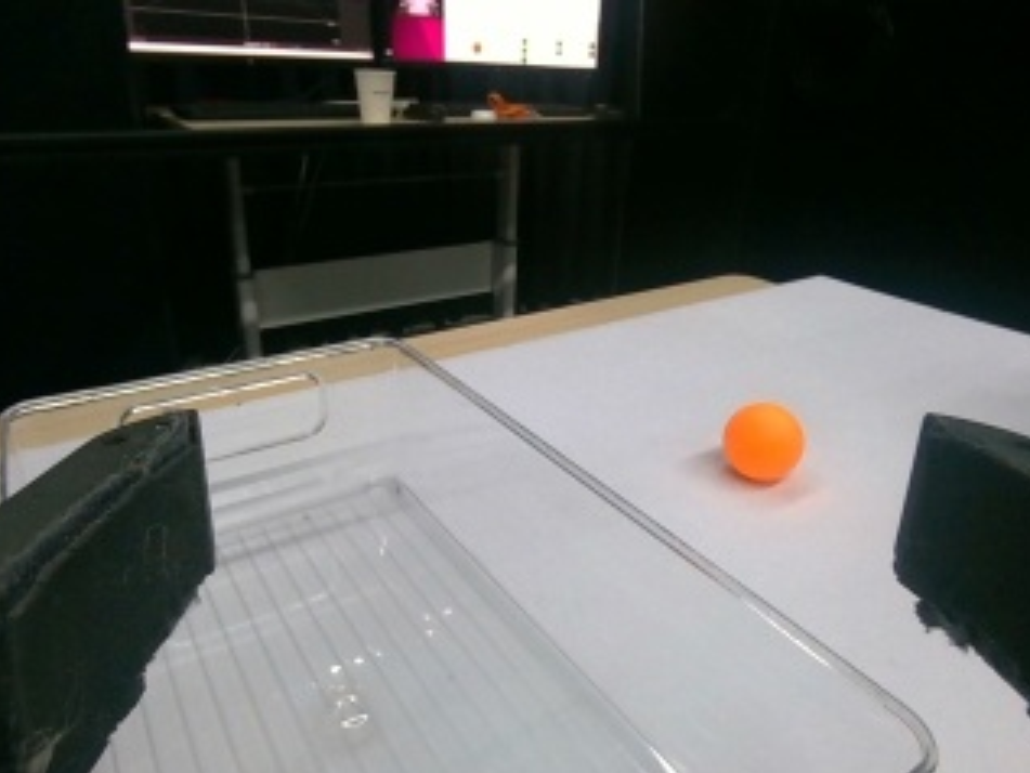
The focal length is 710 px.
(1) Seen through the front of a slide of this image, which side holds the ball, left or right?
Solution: right
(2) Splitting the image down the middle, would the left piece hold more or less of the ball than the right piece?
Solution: less
